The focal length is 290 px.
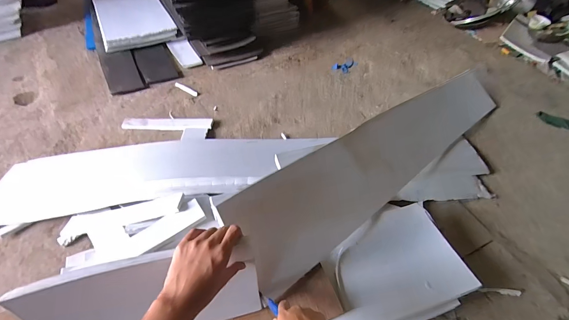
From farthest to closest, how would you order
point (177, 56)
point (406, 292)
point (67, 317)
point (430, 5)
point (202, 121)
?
1. point (430, 5)
2. point (177, 56)
3. point (202, 121)
4. point (406, 292)
5. point (67, 317)

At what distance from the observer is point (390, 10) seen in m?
1.592

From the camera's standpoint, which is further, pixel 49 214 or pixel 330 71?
pixel 330 71

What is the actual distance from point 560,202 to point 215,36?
4.135ft

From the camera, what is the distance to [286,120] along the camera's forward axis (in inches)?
39.48

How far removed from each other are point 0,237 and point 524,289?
125.6 centimetres

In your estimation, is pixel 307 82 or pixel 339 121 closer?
pixel 339 121

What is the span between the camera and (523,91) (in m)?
1.138

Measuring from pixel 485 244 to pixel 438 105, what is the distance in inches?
15.68

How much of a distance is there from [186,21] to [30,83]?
657mm

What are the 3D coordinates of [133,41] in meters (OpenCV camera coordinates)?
(-0.628, -0.490, 1.216)

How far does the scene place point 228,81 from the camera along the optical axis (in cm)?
114.4

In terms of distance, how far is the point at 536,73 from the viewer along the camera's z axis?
4.021 ft

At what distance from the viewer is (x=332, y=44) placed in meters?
1.342

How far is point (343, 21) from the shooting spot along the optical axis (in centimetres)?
148.5

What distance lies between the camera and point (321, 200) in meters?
0.651

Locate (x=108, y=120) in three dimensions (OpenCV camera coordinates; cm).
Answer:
(-59.4, -13.4, 98.9)

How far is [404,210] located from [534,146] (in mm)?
591

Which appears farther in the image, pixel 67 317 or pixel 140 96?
pixel 140 96

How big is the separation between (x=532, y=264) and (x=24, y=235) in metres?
1.249

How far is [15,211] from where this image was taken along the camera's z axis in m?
0.747

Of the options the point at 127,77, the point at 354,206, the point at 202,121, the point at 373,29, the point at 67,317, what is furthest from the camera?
the point at 373,29

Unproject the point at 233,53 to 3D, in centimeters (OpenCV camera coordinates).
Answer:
(-20.6, -43.3, 119.0)
